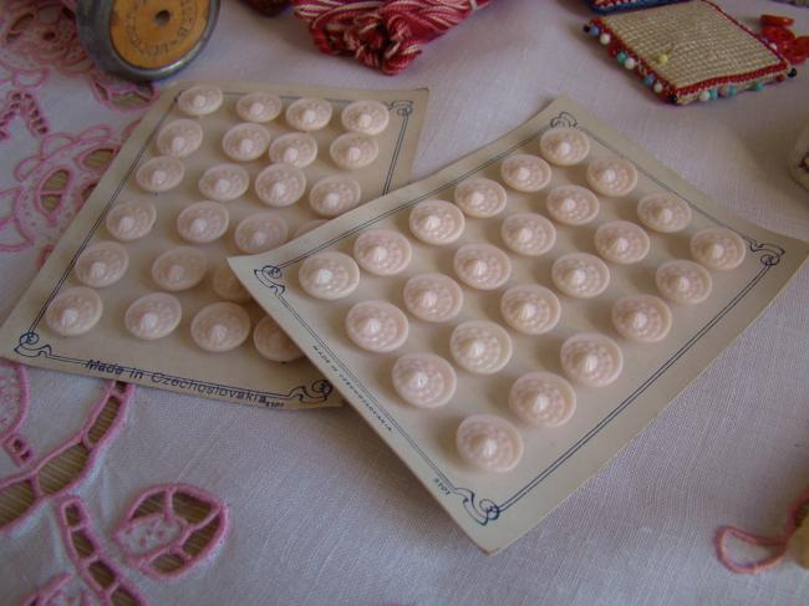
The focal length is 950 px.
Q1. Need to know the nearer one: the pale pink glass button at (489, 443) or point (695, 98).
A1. Closer: the pale pink glass button at (489, 443)

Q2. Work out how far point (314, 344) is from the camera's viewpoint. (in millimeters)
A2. 206mm or so.

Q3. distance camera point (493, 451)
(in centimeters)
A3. Close to 19.2cm.

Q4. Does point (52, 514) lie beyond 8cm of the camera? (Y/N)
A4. Y

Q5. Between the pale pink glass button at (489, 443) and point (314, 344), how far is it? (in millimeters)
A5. 44mm

